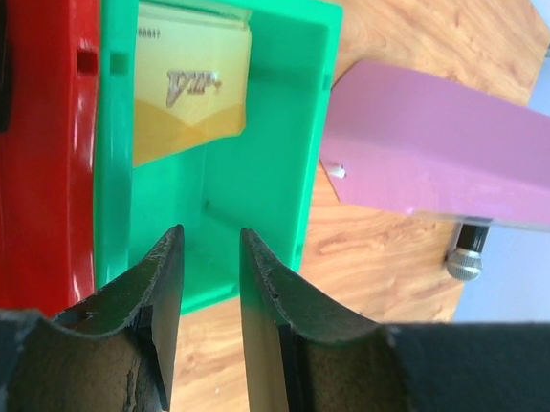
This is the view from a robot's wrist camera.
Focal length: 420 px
Question: Looking at the picture, is the green bin seen at (233, 184) to the right or to the left of the fingertips?
Answer: right

Question: What 3D move in camera directions (left/right, up/down, forward/back) takes the yellow-gold card seen at (191, 55) to the position of the green bin seen at (233, 184)?
Answer: right 2.2 cm, down 5.9 cm, forward 5.4 cm

